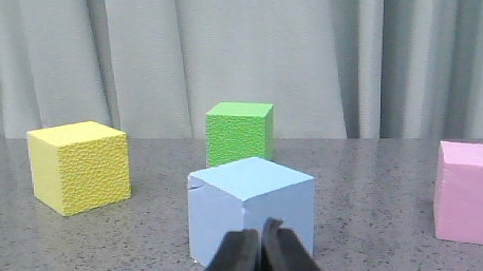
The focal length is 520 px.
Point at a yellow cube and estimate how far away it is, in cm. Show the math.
Location: (80, 158)
Endpoints: (31, 174), (128, 161)
Apparent size = √((128 − 31)² + (174 − 161)²) = 98 px
Actual size ≈ 8.2 cm
Distance from the camera = focal length × actual size ÷ apparent size = 520 × 8.2 ÷ 98 = 43.5 cm
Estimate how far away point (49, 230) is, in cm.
39.6
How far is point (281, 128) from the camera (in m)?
0.657
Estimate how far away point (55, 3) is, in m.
0.606
